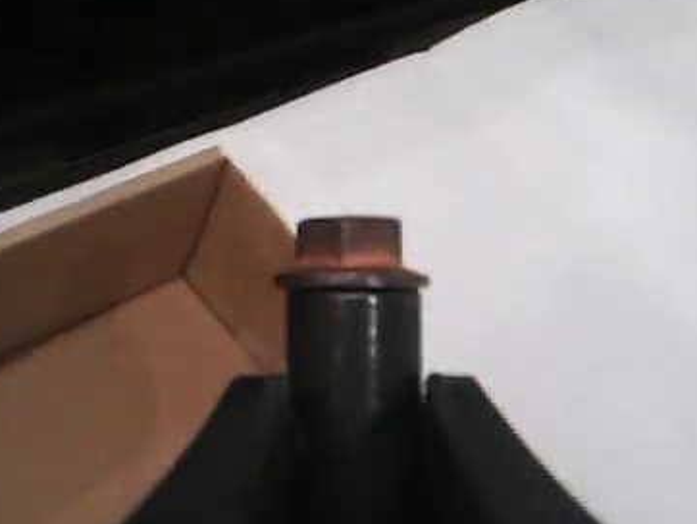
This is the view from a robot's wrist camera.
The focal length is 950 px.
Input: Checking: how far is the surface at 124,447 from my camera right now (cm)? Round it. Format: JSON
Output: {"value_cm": 25}
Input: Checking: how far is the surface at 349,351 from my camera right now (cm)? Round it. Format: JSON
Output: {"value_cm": 11}
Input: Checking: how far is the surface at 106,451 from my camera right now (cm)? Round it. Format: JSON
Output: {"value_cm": 24}
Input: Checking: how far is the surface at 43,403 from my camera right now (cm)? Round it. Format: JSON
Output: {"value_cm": 24}
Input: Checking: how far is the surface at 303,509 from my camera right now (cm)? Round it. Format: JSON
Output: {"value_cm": 11}
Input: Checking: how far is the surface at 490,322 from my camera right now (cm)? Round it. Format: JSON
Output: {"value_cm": 33}
